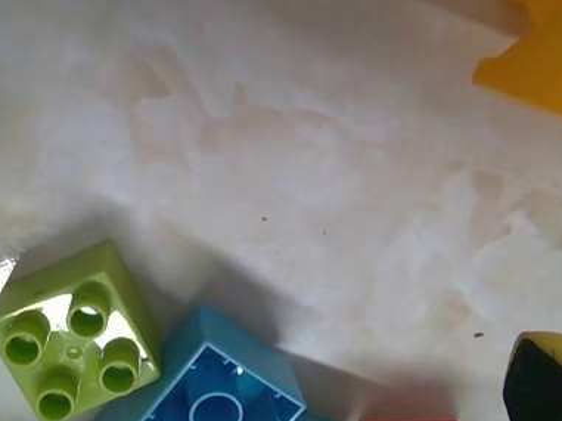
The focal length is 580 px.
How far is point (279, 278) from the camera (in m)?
0.158
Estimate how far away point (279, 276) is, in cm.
15.7
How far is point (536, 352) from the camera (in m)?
0.086
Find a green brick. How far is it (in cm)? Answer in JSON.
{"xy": [71, 328], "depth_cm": 12.9}
